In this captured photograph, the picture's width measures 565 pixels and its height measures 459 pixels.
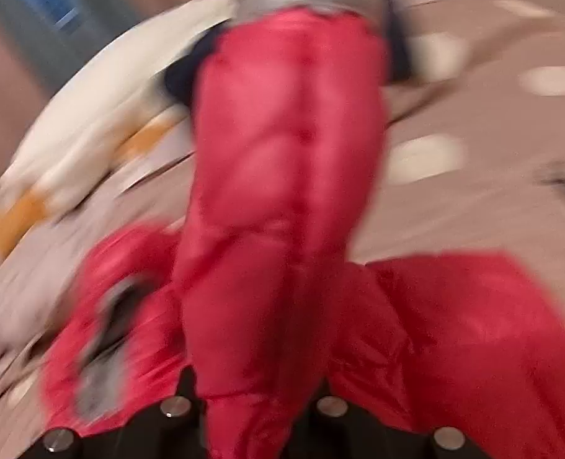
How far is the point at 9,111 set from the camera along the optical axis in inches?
39.12

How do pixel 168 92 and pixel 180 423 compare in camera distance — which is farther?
pixel 168 92

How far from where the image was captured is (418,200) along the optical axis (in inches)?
13.02

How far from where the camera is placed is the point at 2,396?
0.43m

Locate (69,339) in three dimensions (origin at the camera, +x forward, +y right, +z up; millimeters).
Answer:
(361, -234, -122)

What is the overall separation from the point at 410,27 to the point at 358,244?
0.27 metres

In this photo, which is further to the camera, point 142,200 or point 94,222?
point 94,222

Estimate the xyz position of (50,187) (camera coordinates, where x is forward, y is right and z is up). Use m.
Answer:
(0.544, -0.381, 0.072)

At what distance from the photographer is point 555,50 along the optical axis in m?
0.36

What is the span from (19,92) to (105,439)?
1315mm

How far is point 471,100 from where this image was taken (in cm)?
38.5

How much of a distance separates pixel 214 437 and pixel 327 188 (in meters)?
0.05

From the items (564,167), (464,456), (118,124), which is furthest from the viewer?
(118,124)

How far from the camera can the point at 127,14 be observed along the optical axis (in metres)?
0.94

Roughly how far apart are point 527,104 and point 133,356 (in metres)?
0.47

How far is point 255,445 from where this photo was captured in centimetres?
6.0

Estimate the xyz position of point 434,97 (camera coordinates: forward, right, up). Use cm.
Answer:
(41.2, 18.3, 15.7)

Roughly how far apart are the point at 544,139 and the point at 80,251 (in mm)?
524

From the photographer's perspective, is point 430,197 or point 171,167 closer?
point 430,197

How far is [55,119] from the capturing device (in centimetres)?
53.9

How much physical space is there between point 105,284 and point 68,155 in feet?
1.04

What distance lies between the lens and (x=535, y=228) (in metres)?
0.25

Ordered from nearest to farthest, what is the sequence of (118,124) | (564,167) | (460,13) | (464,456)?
(464,456) → (564,167) → (460,13) → (118,124)
